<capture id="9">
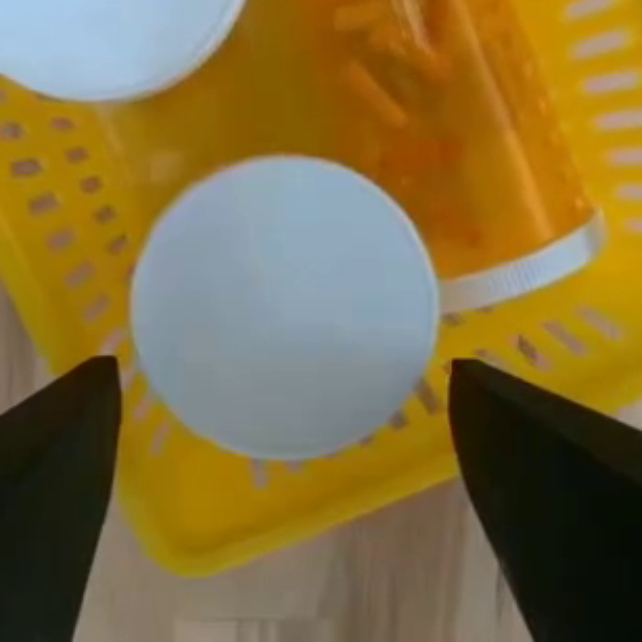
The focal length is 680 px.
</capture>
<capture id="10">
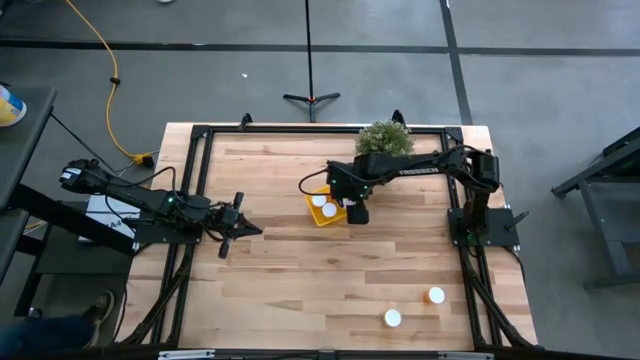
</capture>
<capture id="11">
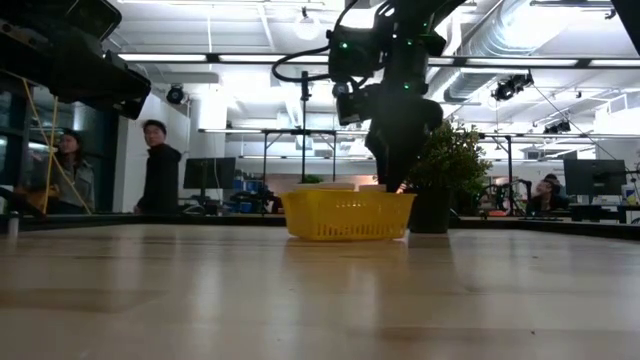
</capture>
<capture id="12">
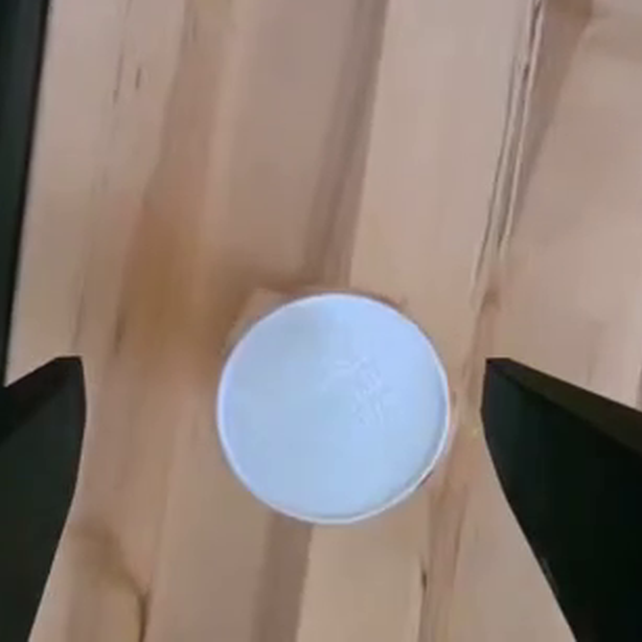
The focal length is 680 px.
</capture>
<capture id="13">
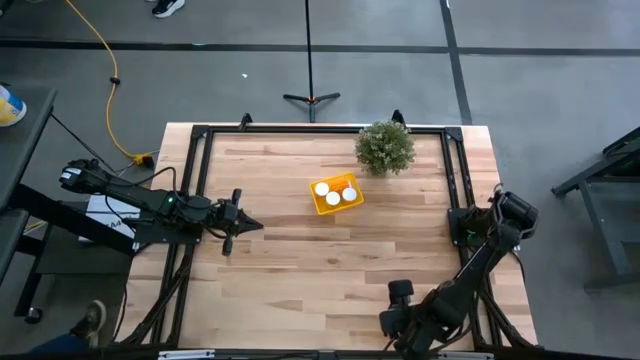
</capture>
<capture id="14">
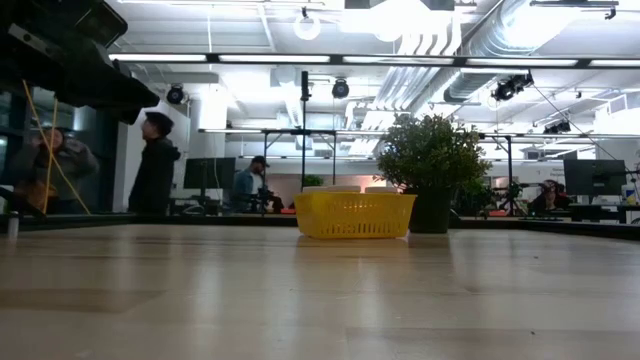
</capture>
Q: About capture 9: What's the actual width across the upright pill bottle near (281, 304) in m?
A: 0.044
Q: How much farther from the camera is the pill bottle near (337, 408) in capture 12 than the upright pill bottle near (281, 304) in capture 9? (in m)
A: 0.038
